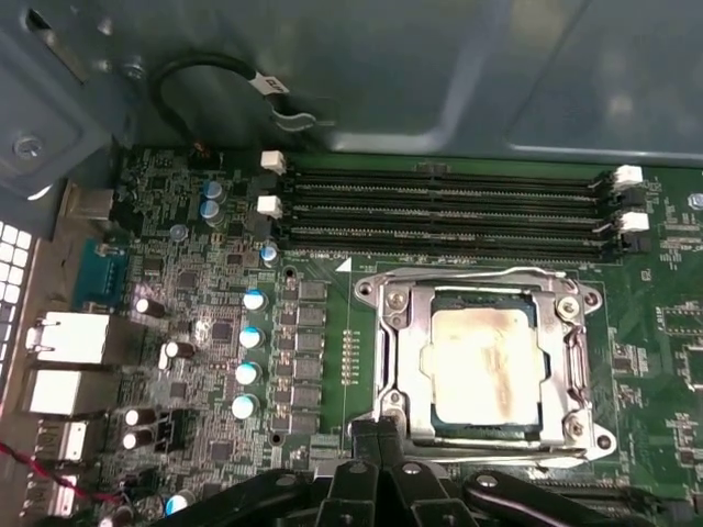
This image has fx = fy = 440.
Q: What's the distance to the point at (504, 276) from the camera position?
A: 181 mm
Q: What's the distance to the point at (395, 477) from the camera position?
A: 107 mm
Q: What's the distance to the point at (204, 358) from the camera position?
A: 175 mm
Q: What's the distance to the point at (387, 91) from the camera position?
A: 162 mm
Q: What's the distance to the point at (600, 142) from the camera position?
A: 183 mm
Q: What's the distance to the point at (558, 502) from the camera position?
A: 97 mm
